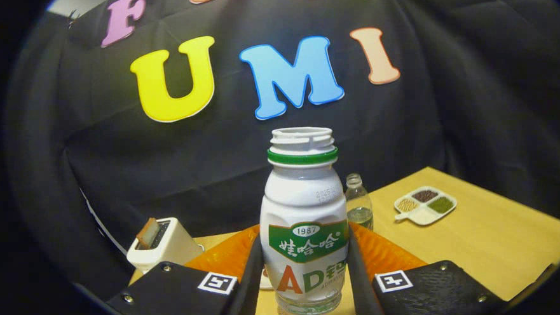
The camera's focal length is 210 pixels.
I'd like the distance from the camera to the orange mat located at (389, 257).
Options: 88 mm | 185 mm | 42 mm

88 mm

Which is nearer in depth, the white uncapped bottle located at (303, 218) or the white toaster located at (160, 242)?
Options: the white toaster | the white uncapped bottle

the white uncapped bottle

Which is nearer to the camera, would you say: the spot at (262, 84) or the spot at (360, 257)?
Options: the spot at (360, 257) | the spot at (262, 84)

the spot at (360, 257)

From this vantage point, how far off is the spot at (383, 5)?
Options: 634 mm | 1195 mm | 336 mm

634 mm

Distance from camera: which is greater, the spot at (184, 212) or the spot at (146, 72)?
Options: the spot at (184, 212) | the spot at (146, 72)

the spot at (184, 212)

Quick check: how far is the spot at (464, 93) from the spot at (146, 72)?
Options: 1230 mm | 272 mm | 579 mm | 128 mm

1230 mm

